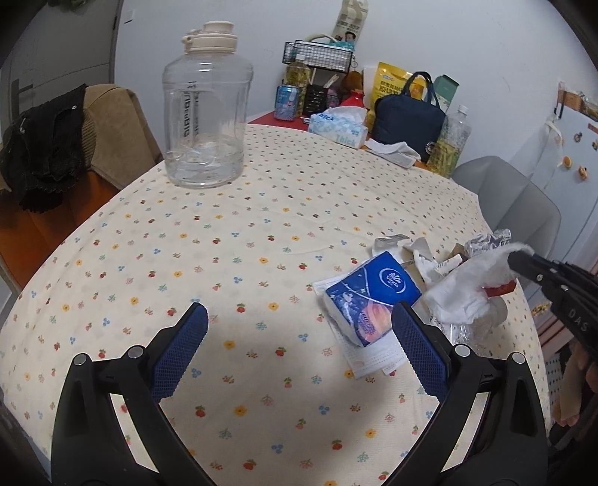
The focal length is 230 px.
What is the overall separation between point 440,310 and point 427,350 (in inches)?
4.57

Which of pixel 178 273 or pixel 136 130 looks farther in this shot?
pixel 136 130

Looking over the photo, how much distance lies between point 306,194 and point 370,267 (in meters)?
0.167

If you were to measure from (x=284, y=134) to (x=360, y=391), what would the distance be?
529mm

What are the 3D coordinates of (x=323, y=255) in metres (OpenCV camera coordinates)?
(0.025, 0.016, 0.233)

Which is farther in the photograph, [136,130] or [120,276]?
[136,130]

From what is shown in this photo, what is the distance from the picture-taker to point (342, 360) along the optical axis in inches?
6.00

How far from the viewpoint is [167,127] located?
0.762ft

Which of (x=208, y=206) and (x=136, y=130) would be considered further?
(x=136, y=130)

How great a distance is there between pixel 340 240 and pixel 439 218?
229mm

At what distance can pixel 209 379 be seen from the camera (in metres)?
0.124

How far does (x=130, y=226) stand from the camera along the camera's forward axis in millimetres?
209

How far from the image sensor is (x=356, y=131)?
0.489 meters

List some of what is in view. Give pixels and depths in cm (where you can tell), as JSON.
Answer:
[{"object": "flat white paper", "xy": [368, 359], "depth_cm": 15.5}, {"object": "flowered tablecloth", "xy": [262, 224], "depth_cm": 25.1}, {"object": "big clear water jug", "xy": [207, 112]}, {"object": "navy bag", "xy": [409, 112], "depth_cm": 54.6}, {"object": "tissue box", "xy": [338, 127], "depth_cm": 50.0}, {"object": "blue tissue pack", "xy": [370, 295], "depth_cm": 16.7}]

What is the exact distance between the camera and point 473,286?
16.0 cm

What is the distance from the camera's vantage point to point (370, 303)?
0.164 metres

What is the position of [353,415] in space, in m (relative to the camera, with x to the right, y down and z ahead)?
(0.037, 0.120, 0.120)

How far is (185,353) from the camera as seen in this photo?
8.0cm
